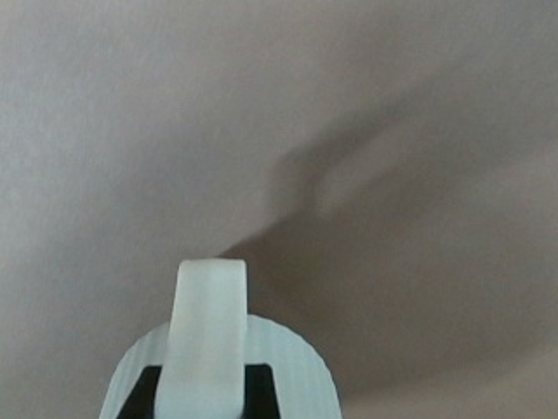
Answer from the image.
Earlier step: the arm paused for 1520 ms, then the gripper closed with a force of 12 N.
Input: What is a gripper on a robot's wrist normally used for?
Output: It is used to grasp, hold and move objects.
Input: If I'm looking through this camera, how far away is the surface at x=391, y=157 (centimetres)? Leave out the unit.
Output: 22.3
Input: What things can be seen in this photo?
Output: A white rounded piece with an upright bar and black parts, and a plain greyish-brown surface with a shadow on it.
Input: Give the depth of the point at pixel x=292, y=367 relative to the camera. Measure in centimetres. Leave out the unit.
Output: 19.6
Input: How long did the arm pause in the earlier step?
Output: 1520 ms
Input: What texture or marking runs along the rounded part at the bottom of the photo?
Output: Fine parallel ridges
